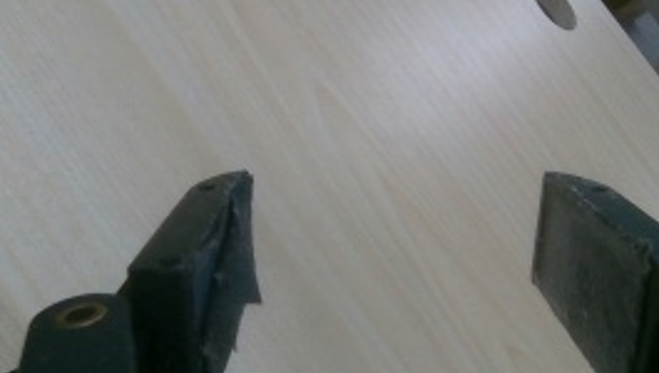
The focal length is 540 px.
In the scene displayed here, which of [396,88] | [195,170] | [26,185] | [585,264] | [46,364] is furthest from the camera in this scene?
[396,88]

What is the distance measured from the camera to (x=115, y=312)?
67 mm

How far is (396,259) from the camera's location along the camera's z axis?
0.773 ft

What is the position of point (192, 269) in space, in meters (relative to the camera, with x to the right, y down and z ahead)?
(-0.018, 0.011, 0.070)

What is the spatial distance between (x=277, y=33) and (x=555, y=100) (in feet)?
0.685

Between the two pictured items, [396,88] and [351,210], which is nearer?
[351,210]

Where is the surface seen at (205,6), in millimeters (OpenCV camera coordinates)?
(-54, -79, 237)

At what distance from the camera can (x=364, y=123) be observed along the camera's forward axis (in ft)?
0.849

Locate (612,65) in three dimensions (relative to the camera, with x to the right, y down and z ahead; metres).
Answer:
(0.232, -0.099, 0.432)

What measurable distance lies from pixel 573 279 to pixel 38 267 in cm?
14.8

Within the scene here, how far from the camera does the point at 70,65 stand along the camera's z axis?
0.638 ft

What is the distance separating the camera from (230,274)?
0.282ft

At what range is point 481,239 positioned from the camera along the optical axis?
26.8 cm

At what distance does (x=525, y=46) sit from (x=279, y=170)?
0.234m

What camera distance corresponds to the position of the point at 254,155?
0.720 ft

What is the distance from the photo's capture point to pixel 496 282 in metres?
0.261

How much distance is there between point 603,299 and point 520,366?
0.185m

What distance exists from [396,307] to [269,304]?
0.058m

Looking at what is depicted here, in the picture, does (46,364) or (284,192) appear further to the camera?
(284,192)

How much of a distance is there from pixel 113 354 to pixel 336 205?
6.79 inches

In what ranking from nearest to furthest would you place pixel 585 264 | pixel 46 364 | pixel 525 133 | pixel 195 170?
pixel 46 364 → pixel 585 264 → pixel 195 170 → pixel 525 133

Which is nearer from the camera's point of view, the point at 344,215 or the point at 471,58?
the point at 344,215

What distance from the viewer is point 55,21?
0.198 m
